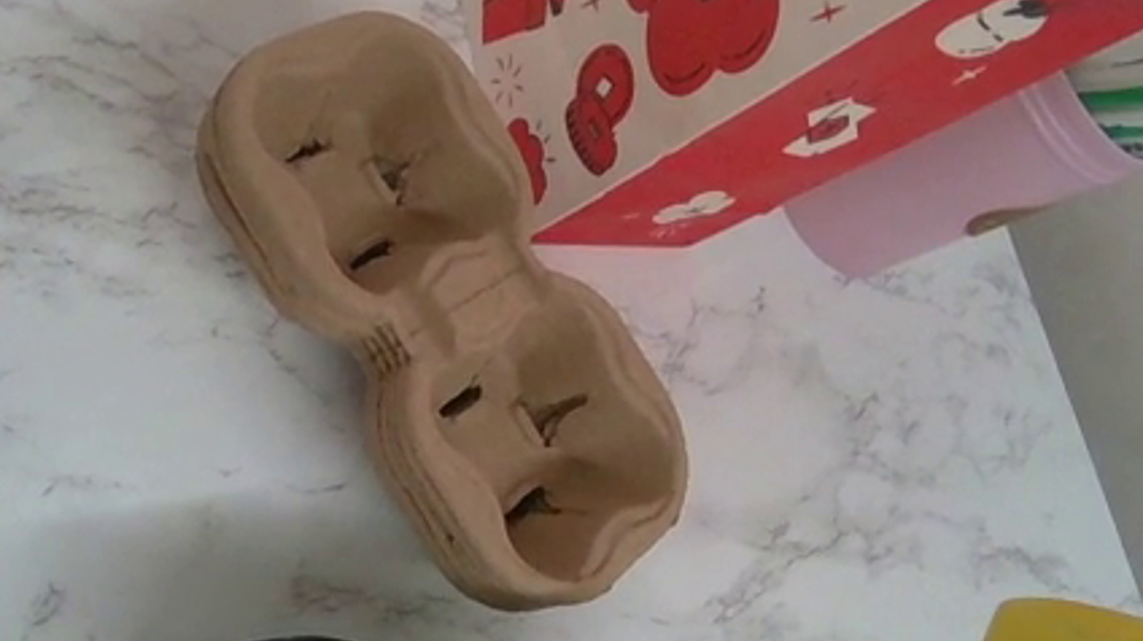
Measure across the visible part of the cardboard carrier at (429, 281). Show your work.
Real size ≈ 21.2 cm
Edges: (277, 38), (616, 579)
Size in pixels = √((616 − 277)² + (579 − 38)²) = 638 px
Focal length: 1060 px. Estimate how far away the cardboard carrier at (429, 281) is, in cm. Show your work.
Depth = focal length × real size / size in pixels = 1060 × 21.2 / 638 = 35.2 cm
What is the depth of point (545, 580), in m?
0.34
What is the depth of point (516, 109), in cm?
46.9
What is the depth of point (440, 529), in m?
0.34
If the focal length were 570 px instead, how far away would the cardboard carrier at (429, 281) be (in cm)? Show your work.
Depth = focal length × real size / size in pixels = 570 × 21.2 / 638 = 18.9 cm
